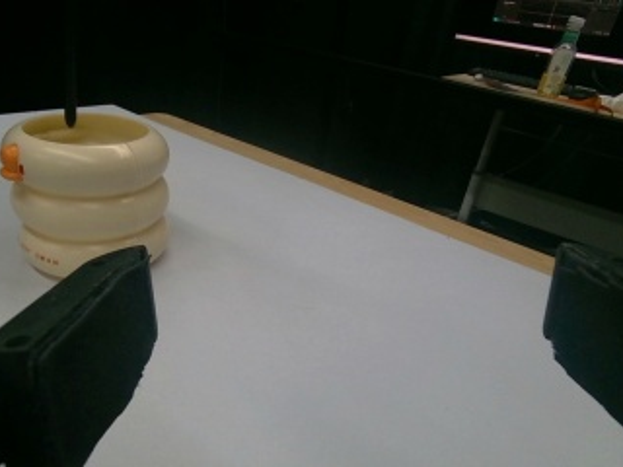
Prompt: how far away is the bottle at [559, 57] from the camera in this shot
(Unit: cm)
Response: 118.4 centimeters

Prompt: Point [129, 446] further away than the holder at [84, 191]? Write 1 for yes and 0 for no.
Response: 0

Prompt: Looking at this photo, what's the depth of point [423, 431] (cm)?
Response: 23.3 centimeters

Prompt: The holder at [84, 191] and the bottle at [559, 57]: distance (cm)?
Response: 133.4 centimeters

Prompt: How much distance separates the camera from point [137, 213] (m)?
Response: 0.290 meters

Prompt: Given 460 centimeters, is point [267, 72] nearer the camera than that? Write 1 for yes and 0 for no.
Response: 1

